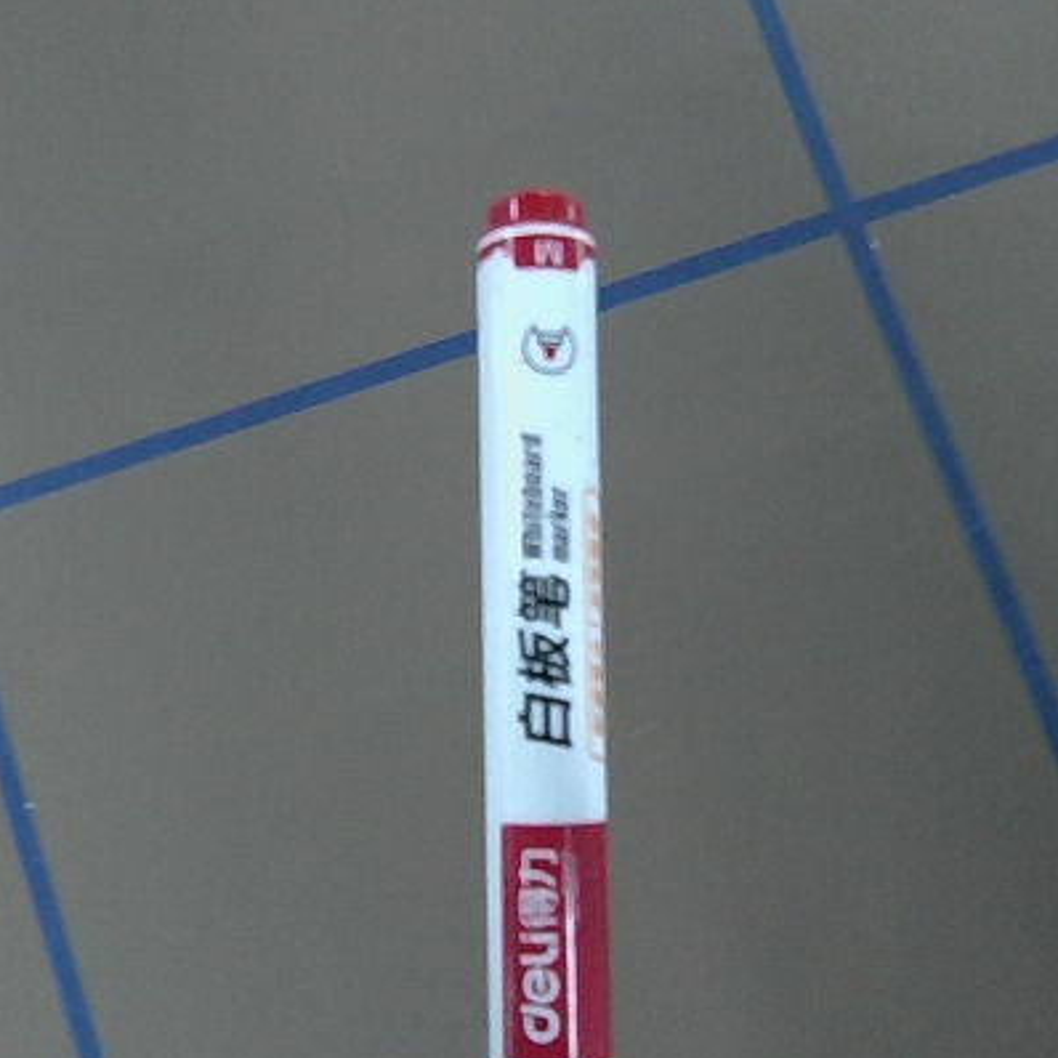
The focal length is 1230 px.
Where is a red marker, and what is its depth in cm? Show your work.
Location: (538, 453)
Opposite edges: (485, 708), (604, 706)
Size in pixels = sqrt((604 - 485)^2 + (708 - 706)^2) = 119 px
Real size: about 1.5 cm
Depth = focal length * real size / size in pixels = 1230 * 1.5 / 119 = 15.5 cm
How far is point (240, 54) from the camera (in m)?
0.52
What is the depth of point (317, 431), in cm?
50.7
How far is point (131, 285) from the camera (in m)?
0.52
